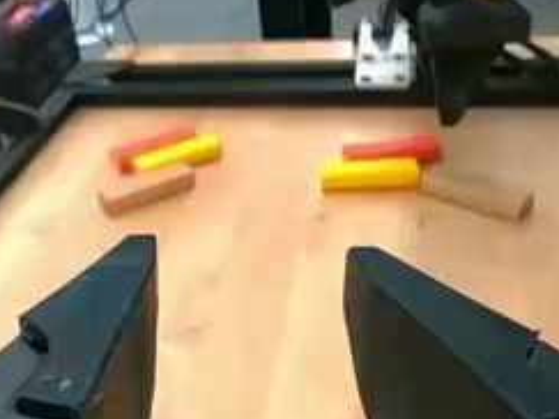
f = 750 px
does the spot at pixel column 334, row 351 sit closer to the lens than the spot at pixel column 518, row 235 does yep
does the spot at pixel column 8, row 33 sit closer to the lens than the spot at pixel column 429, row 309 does nope
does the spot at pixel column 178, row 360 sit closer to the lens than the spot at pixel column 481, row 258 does yep
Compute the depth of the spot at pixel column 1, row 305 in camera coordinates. Roughly 48.4 centimetres from the viewpoint.
